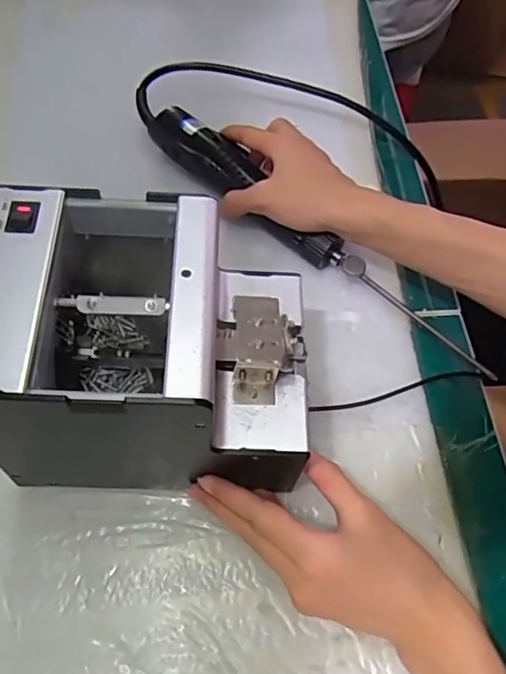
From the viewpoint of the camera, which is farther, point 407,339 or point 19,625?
point 407,339

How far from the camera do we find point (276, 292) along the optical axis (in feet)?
1.192

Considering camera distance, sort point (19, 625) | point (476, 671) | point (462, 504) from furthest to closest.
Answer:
point (462, 504), point (19, 625), point (476, 671)

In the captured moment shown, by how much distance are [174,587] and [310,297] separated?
241 mm

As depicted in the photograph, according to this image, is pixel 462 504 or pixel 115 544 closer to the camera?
pixel 115 544

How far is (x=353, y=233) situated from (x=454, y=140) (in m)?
0.840

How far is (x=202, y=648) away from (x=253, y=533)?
7.7 centimetres

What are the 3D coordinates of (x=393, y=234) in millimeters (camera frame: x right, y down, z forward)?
(101, -72, 416)

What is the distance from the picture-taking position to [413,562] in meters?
0.309

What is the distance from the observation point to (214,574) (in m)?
0.346

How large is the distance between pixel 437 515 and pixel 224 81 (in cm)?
42.5

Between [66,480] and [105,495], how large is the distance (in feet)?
0.089

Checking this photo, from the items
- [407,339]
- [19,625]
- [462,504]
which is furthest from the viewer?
[407,339]

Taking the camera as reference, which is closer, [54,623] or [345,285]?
[54,623]

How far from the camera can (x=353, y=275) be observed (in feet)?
1.486

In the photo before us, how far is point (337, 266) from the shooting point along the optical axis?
18.31 inches

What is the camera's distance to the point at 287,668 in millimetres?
322

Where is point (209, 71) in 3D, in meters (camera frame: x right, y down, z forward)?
(-0.040, -0.243, 0.541)

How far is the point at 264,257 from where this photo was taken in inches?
18.86

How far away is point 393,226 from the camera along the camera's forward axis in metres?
0.411

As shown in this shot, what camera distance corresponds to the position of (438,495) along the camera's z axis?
0.381 meters

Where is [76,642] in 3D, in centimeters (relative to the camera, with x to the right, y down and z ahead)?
(-10.4, 18.1, 31.9)

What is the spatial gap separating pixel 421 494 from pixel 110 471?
20.8cm
